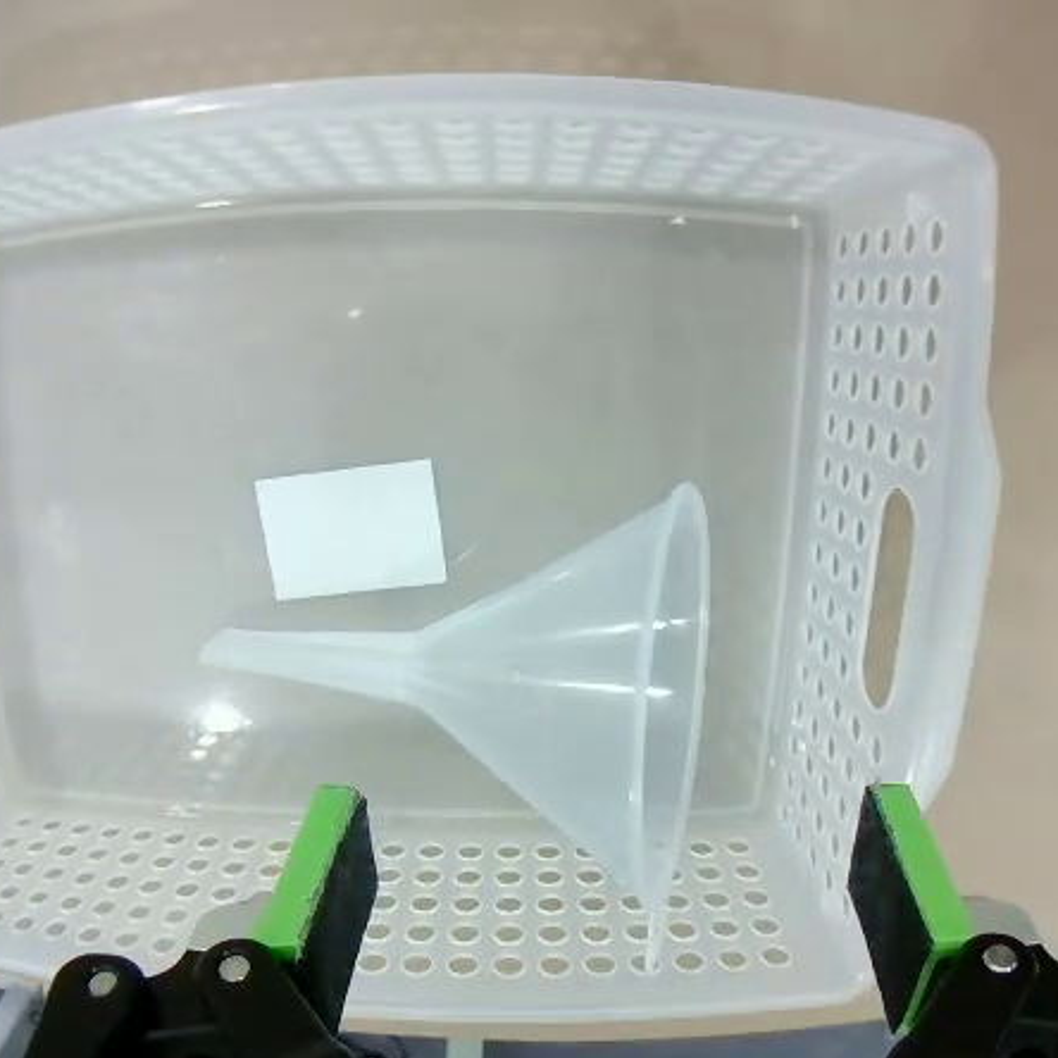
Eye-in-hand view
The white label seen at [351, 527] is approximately 3 centimetres in width.
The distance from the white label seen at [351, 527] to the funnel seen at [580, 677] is 8 centimetres.
